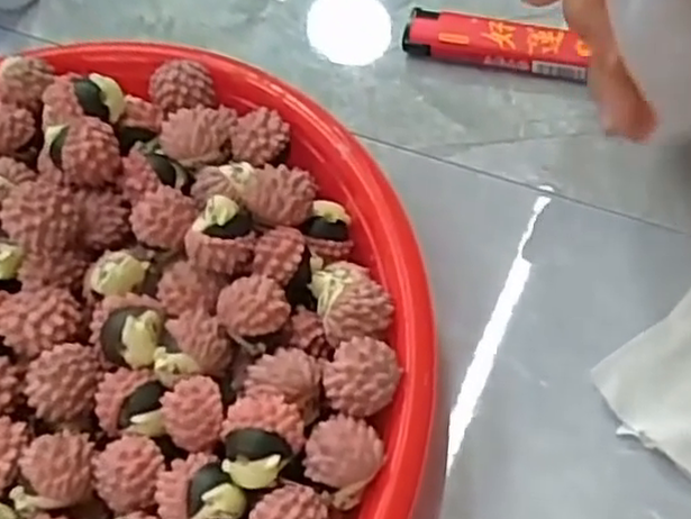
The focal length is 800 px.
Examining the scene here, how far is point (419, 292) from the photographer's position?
0.22 m

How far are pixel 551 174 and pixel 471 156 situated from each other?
2.8cm

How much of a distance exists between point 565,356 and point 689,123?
77mm

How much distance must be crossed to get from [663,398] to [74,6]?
27.7 centimetres

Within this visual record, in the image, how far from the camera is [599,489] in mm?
216

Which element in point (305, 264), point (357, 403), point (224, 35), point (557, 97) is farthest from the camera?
point (224, 35)

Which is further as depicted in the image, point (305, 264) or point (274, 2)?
point (274, 2)

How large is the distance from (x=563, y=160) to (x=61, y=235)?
6.23 inches

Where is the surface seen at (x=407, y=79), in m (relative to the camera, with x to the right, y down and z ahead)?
(0.023, -0.067, 0.292)

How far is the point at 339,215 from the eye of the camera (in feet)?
0.82

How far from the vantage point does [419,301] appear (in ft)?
0.72

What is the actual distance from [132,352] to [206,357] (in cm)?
2.0

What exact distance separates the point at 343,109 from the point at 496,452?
0.14m

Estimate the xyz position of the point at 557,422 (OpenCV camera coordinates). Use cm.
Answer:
(6.1, 4.7, 22.6)

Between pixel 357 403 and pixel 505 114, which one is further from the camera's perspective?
pixel 505 114

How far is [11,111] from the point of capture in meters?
0.27

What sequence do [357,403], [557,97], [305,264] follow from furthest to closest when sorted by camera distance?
[557,97]
[305,264]
[357,403]

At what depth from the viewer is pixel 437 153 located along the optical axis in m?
0.28

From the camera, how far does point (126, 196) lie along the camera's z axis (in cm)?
25.1

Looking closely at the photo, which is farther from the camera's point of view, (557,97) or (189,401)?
(557,97)

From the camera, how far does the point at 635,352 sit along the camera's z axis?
226mm

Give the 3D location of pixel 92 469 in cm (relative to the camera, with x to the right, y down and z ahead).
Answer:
(-6.3, 5.2, 21.3)

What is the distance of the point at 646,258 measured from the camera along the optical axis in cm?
24.2
